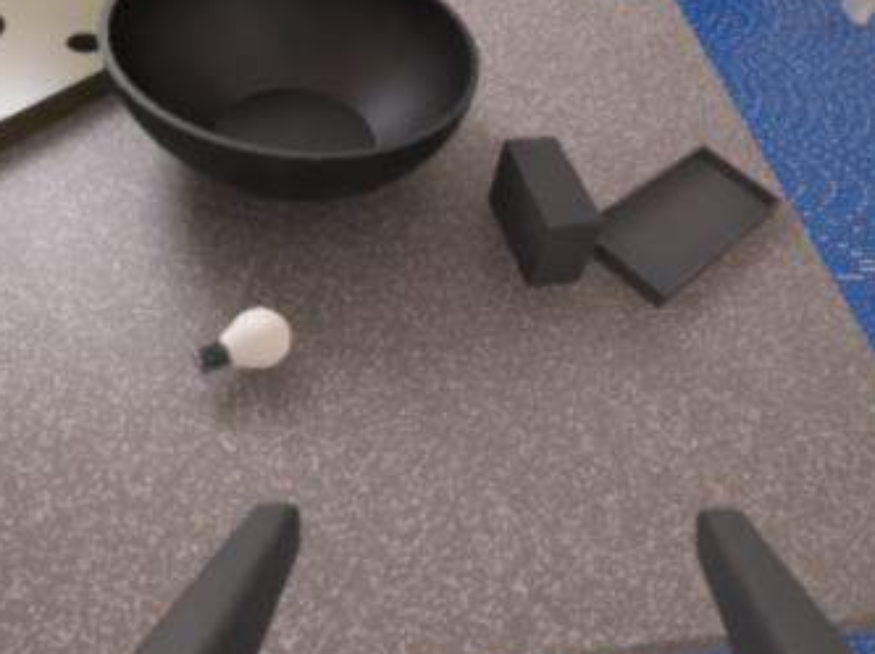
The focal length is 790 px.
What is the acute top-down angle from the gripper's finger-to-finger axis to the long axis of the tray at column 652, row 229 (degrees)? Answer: ~47°.
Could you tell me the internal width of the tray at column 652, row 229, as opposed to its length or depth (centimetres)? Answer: ~6 cm.
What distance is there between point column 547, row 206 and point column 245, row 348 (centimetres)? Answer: ~17 cm.
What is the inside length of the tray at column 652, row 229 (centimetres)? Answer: ~14 cm.
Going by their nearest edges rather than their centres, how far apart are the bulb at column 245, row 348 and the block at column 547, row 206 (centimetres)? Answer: ~14 cm.
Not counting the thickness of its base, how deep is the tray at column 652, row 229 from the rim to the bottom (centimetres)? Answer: ~1 cm.
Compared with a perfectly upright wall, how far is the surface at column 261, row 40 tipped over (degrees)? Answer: ~45°.
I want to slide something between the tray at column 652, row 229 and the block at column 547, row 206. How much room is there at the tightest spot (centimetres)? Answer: ~1 cm.
